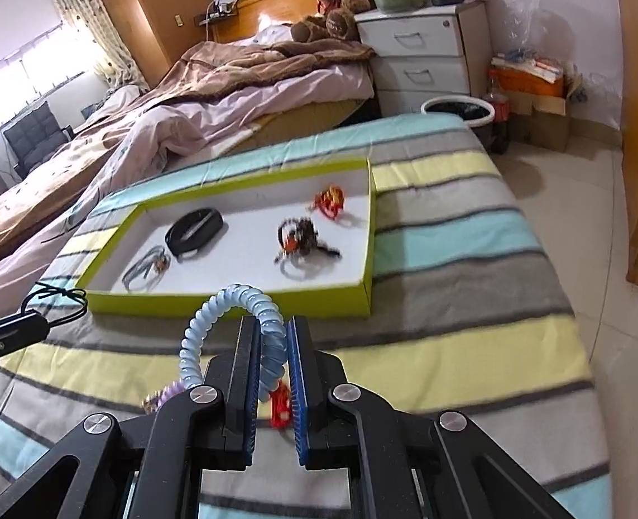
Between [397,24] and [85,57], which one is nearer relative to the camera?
[397,24]

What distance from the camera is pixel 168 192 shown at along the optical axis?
17.64 inches

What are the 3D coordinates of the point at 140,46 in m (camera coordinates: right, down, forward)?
(-1.323, -1.642, 2.003)

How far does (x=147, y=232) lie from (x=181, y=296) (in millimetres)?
193

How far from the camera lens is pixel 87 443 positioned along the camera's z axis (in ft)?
0.172

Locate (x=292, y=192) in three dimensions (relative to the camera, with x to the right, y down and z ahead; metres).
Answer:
(-0.026, -0.066, 0.333)

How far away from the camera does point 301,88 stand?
3.213ft

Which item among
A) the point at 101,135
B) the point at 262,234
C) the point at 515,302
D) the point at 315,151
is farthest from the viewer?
the point at 101,135

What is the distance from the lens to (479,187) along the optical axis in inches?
10.87

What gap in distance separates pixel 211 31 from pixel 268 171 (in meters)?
2.333

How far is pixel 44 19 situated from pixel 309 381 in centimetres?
333.2

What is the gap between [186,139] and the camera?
2.775 ft

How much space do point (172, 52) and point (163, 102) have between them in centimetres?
155.0

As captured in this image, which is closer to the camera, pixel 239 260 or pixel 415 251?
pixel 415 251

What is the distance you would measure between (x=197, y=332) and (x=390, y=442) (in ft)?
0.335

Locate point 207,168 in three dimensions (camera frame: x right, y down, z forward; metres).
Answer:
(-0.156, -0.129, 0.455)

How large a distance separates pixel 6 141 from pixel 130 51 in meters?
1.286

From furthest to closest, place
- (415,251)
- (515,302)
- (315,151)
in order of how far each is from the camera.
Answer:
(315,151) → (415,251) → (515,302)

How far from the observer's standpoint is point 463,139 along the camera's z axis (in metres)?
0.342

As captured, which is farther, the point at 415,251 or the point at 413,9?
the point at 413,9

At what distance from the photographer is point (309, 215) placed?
31.3 cm

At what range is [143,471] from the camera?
5.1cm

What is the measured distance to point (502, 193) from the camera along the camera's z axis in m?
0.265
